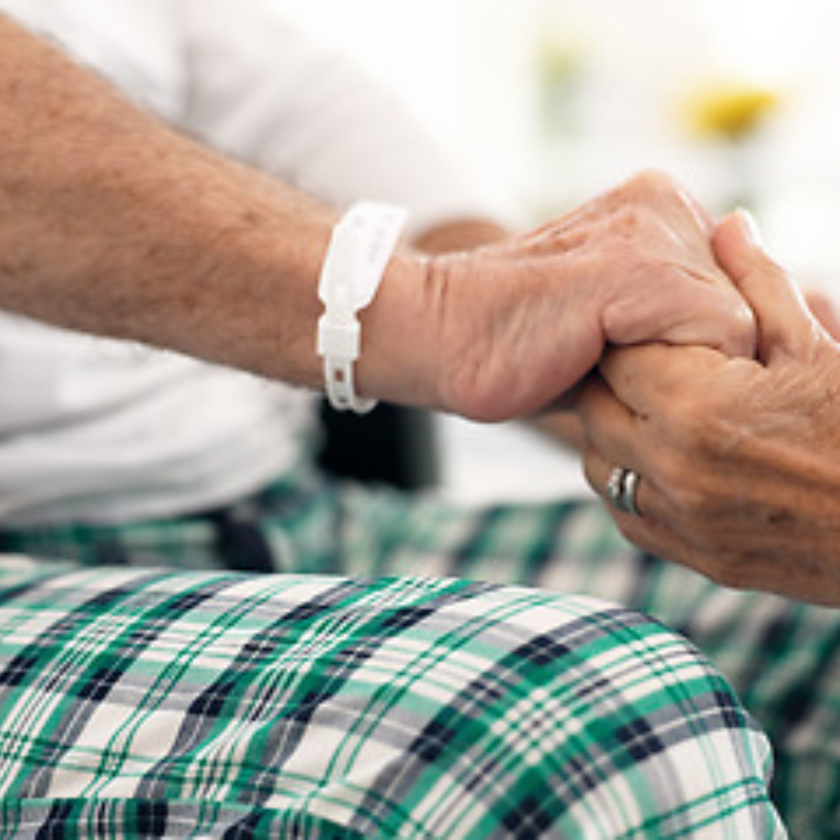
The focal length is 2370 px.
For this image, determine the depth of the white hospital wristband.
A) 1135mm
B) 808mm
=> B) 808mm
